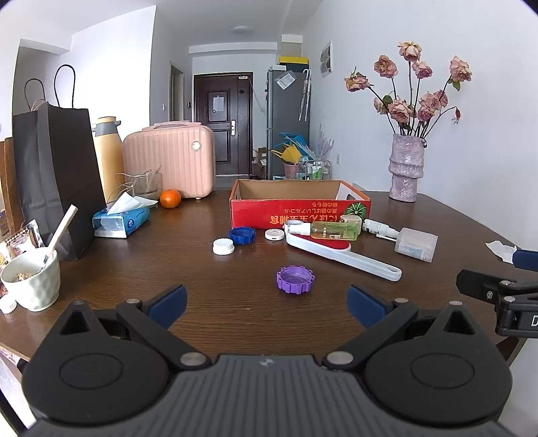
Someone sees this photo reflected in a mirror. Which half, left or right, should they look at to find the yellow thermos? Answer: right
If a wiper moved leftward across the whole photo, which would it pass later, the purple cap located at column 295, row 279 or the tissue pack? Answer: the tissue pack
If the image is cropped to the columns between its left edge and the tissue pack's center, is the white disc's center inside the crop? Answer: no
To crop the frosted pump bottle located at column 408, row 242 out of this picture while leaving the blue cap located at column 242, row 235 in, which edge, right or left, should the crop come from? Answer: right
